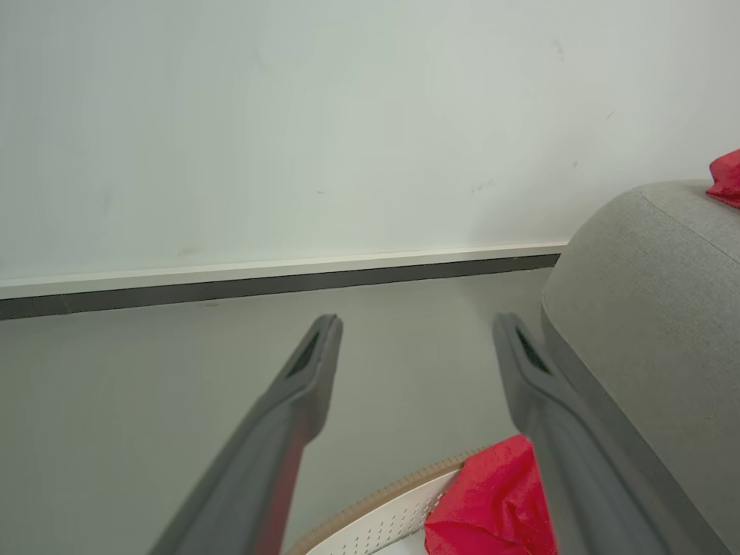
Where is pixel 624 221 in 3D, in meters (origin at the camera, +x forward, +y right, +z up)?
(0.442, 0.322, 0.072)

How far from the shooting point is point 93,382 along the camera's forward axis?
1.713 feet

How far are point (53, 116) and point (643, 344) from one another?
2.394 ft

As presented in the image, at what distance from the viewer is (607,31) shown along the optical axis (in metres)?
0.536

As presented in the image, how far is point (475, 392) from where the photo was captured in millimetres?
564

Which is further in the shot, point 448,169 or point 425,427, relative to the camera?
point 448,169

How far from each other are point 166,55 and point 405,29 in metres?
0.283

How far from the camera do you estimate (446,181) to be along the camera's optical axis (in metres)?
0.639

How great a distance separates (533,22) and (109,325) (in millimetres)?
761

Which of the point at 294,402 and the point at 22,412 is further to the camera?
the point at 22,412

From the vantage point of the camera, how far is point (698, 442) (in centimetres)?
34.3

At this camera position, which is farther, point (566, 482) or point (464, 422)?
point (464, 422)

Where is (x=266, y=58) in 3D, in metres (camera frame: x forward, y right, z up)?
(0.469, -0.123, 0.262)

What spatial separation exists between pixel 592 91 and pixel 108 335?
85.5 cm

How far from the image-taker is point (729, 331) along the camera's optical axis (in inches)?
12.65

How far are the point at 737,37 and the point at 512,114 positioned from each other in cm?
45.5

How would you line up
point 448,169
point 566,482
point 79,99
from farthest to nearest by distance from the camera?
point 448,169
point 79,99
point 566,482

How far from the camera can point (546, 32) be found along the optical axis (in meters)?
0.520

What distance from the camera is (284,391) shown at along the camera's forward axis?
3.19 inches

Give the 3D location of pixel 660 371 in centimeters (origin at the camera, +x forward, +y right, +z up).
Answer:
(38.3, 32.9, -10.6)

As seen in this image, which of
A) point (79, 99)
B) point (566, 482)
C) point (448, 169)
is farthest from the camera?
point (448, 169)

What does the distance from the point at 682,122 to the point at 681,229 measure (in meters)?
0.470

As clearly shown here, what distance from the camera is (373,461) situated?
471 mm
